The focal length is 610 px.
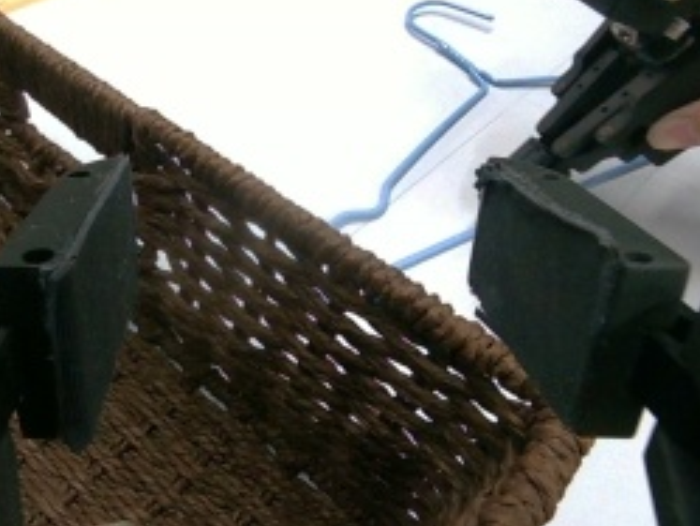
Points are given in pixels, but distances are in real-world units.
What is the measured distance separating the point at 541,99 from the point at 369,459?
0.30 meters

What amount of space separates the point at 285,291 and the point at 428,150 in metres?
0.20

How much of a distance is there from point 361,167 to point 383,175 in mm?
13

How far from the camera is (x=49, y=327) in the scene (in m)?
0.07

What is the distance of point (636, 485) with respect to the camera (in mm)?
251

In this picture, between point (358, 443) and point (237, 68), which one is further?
point (237, 68)

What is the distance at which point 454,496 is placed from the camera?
180 mm

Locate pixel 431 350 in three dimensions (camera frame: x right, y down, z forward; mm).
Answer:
(20, 22, 157)

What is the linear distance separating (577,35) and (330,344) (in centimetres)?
39.6

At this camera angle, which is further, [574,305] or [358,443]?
[358,443]

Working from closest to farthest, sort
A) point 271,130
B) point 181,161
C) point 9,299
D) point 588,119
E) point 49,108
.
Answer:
point 9,299, point 181,161, point 49,108, point 588,119, point 271,130

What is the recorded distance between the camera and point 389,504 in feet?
0.69

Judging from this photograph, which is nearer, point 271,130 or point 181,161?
point 181,161

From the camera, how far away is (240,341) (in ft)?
0.69

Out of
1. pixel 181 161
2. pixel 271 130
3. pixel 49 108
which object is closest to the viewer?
pixel 181 161

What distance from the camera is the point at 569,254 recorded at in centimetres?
9.0

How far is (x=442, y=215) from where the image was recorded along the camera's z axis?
330 millimetres

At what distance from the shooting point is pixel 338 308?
17.2 cm

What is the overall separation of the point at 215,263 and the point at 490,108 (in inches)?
10.30

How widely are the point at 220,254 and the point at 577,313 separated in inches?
5.10

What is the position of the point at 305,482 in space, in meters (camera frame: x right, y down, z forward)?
(-0.018, 0.083, 0.230)

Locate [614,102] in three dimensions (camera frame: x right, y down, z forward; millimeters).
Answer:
(116, -71, 287)

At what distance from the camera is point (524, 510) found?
0.13m
